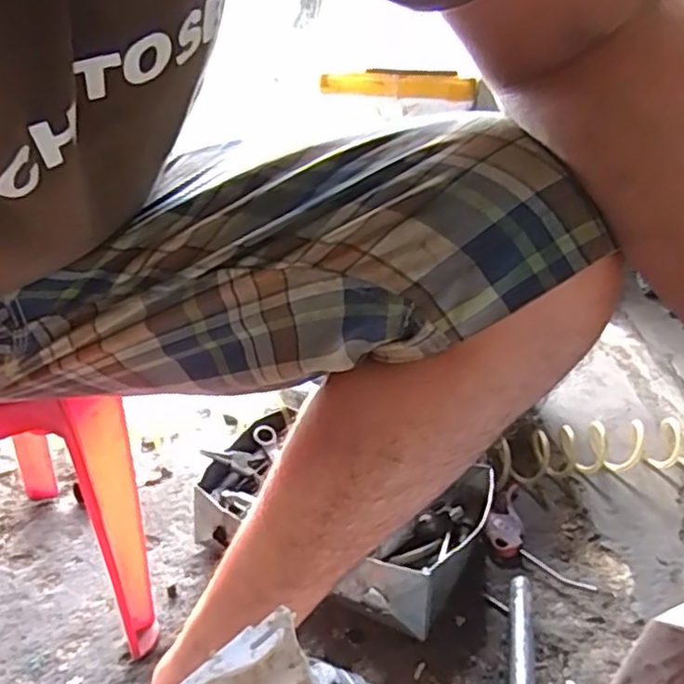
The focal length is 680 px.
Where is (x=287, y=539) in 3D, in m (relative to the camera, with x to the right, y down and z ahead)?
(-0.037, 0.133, 0.459)

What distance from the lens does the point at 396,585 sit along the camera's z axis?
0.67 metres

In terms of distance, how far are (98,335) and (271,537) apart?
7.04 inches

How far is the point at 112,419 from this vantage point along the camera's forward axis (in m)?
0.60

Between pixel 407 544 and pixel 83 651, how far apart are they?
0.36 meters

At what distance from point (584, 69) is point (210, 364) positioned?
0.857 feet

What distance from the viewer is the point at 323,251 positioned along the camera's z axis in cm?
36.3

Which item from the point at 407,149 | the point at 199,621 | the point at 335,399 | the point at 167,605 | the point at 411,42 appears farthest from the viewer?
the point at 411,42

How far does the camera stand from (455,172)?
13.38 inches

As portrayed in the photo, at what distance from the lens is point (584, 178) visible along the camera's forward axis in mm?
323

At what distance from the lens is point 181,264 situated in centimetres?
39.5

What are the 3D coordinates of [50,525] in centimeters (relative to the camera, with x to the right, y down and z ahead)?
(-36.0, 22.7, 84.0)

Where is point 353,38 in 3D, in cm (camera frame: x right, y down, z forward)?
(3.1, -80.3, 179.7)

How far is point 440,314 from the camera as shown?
1.153ft

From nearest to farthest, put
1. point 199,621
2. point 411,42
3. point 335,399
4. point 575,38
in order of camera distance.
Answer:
1. point 575,38
2. point 335,399
3. point 199,621
4. point 411,42

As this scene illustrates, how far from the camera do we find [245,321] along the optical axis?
39.0 cm

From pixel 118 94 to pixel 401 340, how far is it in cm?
18.4

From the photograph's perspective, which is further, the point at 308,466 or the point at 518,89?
the point at 308,466

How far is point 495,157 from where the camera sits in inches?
13.24

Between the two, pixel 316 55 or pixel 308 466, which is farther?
pixel 316 55

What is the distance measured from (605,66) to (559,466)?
762 mm

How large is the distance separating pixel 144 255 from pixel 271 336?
0.09 m

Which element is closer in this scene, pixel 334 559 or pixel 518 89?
pixel 518 89
